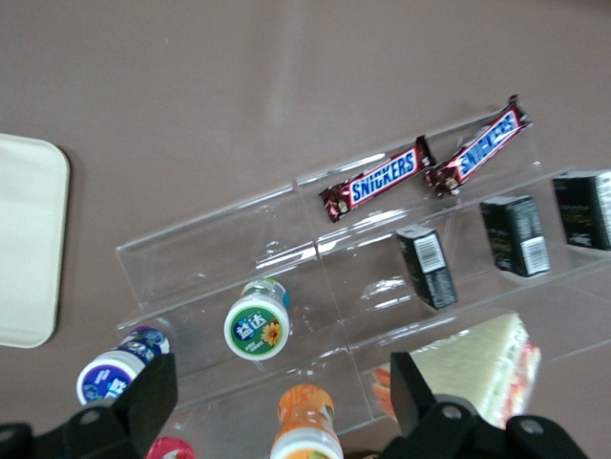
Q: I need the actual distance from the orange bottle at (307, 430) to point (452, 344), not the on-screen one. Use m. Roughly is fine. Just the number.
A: 0.14
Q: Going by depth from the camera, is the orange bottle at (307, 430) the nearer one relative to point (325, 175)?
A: yes
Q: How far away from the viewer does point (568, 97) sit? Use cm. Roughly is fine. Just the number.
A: 46
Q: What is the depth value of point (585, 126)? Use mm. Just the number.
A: 465
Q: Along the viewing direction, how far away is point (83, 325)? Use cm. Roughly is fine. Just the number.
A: 48
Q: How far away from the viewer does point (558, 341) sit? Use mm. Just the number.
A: 483
